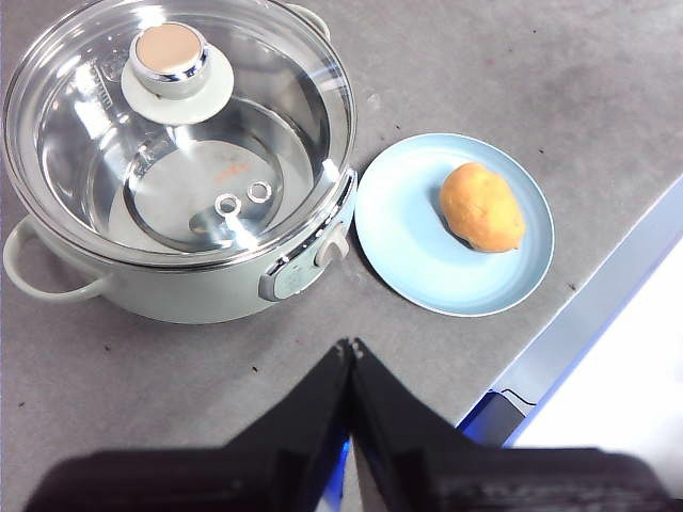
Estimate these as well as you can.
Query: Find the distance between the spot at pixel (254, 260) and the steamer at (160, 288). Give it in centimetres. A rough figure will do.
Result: 7 cm
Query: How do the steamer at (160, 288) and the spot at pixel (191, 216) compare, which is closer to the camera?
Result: the steamer at (160, 288)
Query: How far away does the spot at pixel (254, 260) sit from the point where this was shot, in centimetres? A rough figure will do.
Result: 32 cm
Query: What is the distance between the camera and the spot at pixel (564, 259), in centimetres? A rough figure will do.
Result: 50 cm
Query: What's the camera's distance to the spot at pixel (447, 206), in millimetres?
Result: 465 mm
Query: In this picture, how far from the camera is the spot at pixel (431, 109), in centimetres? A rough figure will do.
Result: 55 cm
